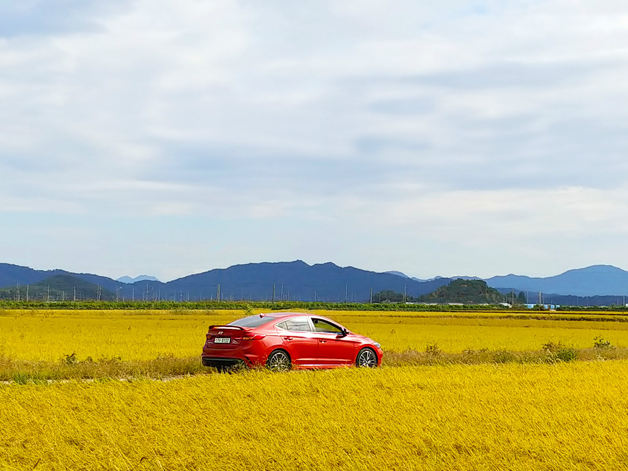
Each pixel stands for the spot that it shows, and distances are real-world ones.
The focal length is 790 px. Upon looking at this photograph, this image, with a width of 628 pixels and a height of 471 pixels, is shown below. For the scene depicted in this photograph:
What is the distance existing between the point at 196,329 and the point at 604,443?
4453 centimetres

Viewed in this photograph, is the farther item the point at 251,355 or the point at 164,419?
the point at 251,355

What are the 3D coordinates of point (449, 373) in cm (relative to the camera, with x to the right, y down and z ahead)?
(394, 401, 2286)

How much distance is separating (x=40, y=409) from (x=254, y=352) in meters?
7.56

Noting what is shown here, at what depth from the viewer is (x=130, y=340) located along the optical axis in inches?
1583

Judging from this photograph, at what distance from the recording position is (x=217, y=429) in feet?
46.0

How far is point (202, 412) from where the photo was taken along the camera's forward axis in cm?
1578

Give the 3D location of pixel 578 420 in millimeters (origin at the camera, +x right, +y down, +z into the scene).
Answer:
(5173, 3628, 15363)

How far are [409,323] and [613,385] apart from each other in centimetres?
5338

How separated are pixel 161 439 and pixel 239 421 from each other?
1.98 metres

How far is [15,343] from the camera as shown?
3730 centimetres

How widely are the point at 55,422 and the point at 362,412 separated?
5832 mm

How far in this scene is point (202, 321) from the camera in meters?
70.6

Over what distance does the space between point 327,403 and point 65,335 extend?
3106 cm

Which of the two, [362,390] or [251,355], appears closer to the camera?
[362,390]

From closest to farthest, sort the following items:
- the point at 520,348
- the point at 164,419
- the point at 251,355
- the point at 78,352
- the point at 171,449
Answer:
1. the point at 171,449
2. the point at 164,419
3. the point at 251,355
4. the point at 78,352
5. the point at 520,348

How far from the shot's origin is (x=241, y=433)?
543 inches

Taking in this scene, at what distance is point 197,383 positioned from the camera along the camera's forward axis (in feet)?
64.2

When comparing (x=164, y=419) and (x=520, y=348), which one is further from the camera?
(x=520, y=348)

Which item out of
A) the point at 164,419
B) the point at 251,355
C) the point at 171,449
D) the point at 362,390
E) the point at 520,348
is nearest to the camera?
the point at 171,449

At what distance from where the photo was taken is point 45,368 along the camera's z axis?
24495 millimetres

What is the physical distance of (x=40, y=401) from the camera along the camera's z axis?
16.9m

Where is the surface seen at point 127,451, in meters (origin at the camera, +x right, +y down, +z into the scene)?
(-2.91, 3.38, 12.51)
